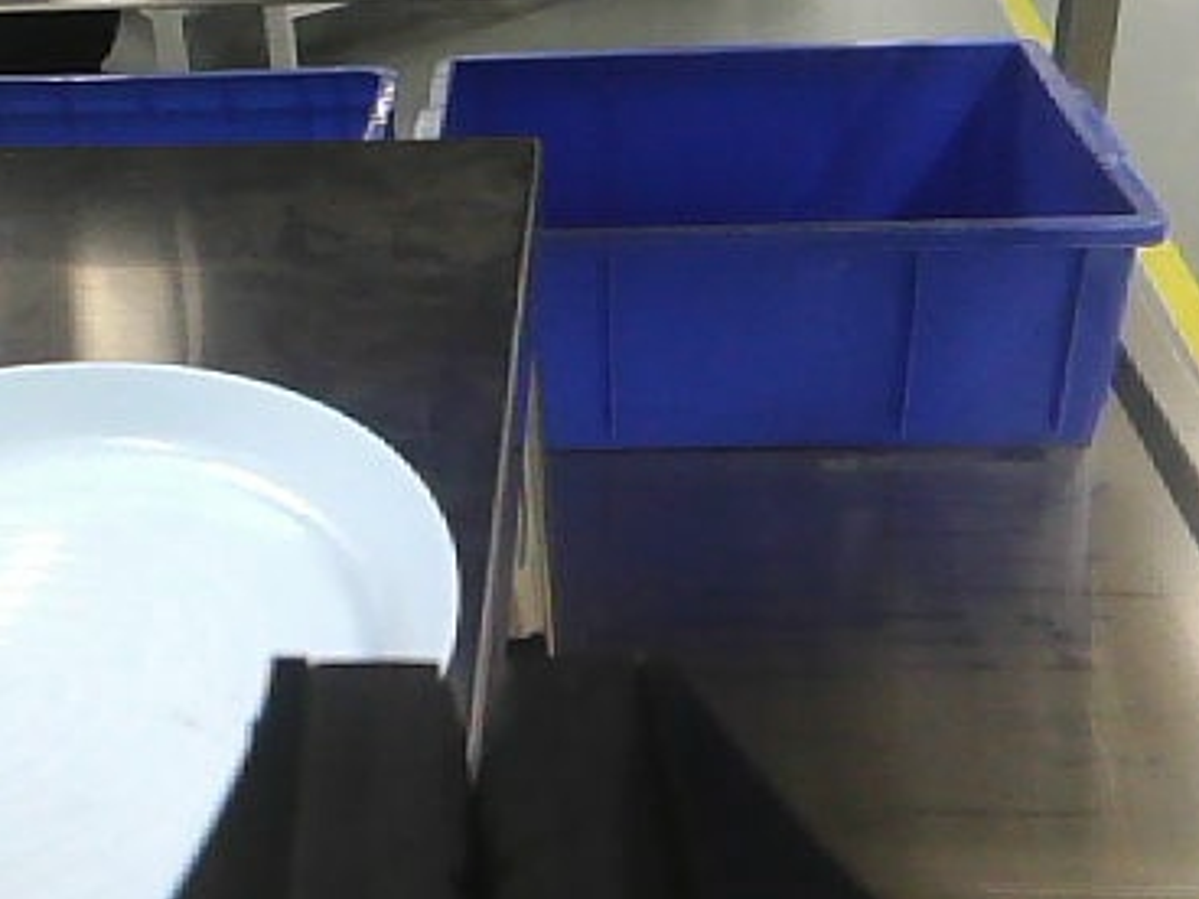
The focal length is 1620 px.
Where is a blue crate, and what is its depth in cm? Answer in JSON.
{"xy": [809, 242], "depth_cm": 103.7}
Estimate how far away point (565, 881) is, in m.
0.089
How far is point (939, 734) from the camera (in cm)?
86.7
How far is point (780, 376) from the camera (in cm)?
109.3
